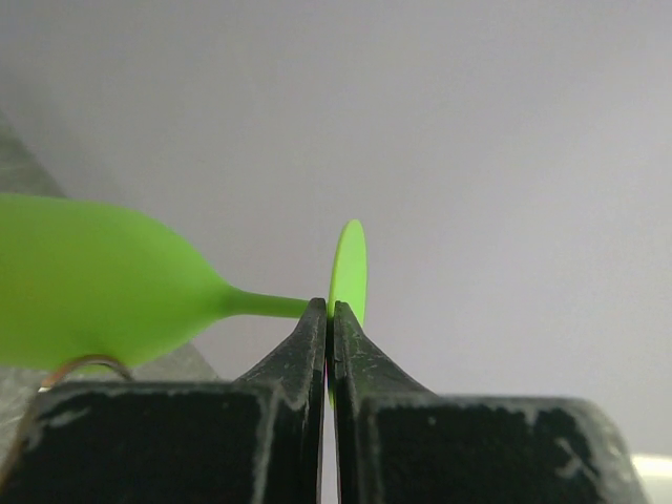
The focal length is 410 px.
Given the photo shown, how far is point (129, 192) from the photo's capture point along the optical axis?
0.531m

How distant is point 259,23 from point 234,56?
4.1cm

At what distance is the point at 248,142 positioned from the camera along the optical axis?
0.451 m

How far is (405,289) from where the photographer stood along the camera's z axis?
0.592 meters

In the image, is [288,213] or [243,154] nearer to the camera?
[243,154]

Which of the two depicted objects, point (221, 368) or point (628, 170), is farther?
point (221, 368)

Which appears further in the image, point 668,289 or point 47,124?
point 668,289

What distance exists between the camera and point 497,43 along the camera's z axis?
0.341 meters

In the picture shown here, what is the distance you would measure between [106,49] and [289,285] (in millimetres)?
369

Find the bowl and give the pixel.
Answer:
(85, 277)

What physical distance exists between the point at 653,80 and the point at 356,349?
0.396 m

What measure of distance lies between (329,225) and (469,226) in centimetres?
17.2

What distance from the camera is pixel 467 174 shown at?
439 mm

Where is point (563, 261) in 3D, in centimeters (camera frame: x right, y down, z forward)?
(28.4, 0.9, 50.7)

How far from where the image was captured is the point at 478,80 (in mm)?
365

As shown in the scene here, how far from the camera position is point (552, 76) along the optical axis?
353mm

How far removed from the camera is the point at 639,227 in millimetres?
454

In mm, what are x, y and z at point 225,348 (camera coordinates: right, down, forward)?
(-215, 182, 803)
